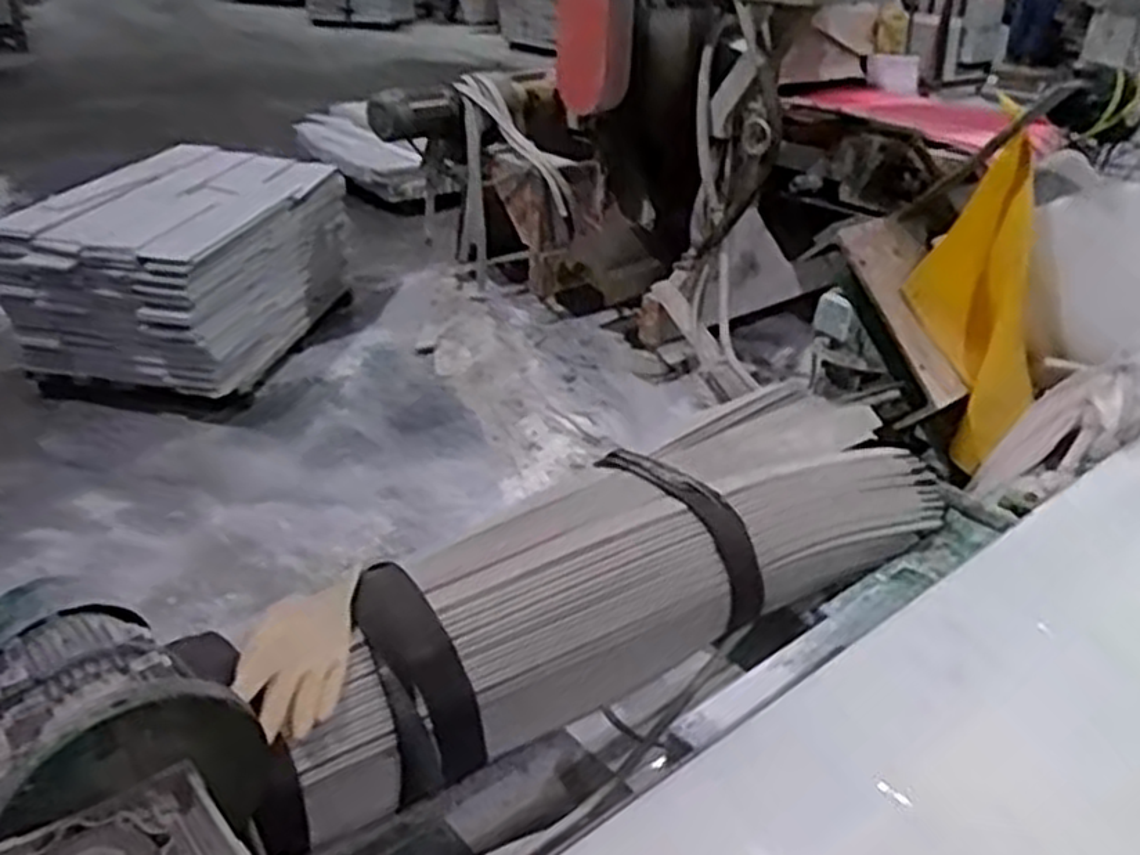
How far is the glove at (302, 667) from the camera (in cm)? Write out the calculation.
Edge pixels: (347, 571), (305, 737)
True span ≈ 17.3 cm
Span in pixels = sqrt((347 - 305)^2 + (737 - 571)^2) = 171 px
Focal length ≈ 970 px
Distance from the camera = focal length * true span / span in pixels = 970 * 17.3 / 171 = 98.1 cm
